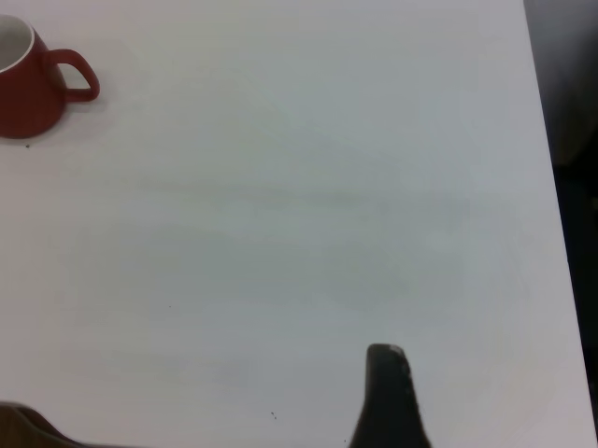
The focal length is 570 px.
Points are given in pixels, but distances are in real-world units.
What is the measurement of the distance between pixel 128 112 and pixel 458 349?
0.393m

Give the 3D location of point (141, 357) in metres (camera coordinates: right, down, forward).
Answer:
(-0.125, 0.106, 0.470)

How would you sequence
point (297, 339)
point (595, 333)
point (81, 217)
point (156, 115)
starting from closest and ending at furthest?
point (297, 339)
point (81, 217)
point (156, 115)
point (595, 333)

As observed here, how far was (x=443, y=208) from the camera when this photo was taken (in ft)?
1.769

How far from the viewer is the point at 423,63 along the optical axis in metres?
0.624

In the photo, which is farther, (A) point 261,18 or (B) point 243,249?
(A) point 261,18

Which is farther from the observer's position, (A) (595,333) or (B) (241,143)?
(A) (595,333)

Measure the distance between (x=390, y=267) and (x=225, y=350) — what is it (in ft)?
0.532

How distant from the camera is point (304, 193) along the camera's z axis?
54.5 cm

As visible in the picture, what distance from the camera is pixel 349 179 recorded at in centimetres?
55.3

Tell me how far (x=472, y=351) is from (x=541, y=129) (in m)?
0.254

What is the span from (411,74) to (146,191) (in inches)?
12.09

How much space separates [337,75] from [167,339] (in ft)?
1.084

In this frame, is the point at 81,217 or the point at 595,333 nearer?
the point at 81,217

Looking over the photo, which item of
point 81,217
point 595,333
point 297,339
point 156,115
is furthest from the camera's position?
point 595,333

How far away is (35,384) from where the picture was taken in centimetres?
45.9

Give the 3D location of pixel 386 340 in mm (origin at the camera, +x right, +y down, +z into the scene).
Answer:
(78, 94, 480)

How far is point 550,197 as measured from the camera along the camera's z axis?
54.7 centimetres

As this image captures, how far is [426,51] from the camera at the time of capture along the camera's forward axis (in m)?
0.632

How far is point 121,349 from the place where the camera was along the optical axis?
1.549ft

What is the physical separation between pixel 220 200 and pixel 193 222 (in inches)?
1.31

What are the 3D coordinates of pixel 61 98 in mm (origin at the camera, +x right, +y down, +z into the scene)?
(-229, -129, 565)

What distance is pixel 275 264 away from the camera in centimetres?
51.0
